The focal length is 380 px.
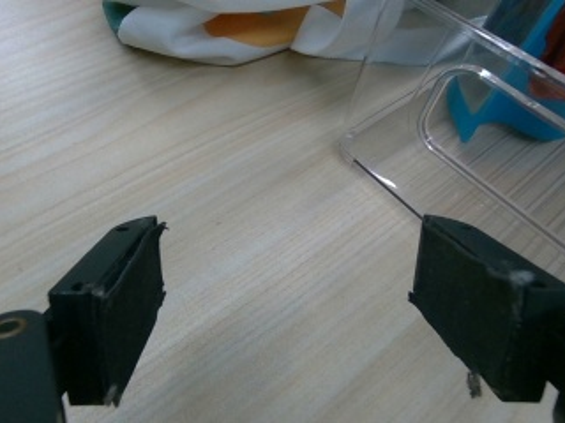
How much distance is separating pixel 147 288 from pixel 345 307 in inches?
3.16

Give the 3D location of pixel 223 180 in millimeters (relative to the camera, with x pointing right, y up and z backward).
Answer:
(-26, 14, -167)

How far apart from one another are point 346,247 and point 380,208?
26 mm

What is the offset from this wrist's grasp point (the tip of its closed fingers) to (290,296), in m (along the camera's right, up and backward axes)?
(0.000, -0.024, -0.028)

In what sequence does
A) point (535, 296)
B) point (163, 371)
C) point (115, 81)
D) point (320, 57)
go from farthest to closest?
point (320, 57) > point (115, 81) > point (163, 371) > point (535, 296)

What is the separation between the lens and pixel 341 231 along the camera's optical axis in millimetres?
159

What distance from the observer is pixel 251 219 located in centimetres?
15.8

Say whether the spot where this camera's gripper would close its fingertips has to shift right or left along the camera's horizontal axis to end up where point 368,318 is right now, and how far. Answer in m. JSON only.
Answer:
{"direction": "right", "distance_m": 0.028}

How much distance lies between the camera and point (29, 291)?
131mm

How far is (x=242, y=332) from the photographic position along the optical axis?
133mm

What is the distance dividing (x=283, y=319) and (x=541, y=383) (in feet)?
0.264

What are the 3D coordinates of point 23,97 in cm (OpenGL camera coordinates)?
(-12.9, 5.7, -18.3)

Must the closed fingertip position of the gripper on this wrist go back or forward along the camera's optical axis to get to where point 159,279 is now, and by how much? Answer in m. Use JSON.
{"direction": "back", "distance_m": 0.020}

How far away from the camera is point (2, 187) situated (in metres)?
0.153

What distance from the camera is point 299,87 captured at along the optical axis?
0.207 meters

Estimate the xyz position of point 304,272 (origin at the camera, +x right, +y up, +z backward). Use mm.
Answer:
(8, -23, -148)

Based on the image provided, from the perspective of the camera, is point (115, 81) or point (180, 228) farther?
point (115, 81)

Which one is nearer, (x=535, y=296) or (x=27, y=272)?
(x=535, y=296)

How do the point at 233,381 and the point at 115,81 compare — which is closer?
the point at 233,381

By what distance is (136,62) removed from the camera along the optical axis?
0.205 m

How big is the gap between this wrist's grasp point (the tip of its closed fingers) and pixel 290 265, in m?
0.037

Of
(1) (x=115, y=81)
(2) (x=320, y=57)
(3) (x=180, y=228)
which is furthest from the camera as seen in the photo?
(2) (x=320, y=57)

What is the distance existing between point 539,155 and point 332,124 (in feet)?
0.337

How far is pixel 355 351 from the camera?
5.25 inches

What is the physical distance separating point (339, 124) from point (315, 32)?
0.047m

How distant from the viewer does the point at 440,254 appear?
8.7 cm

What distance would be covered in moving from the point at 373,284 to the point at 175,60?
158 millimetres
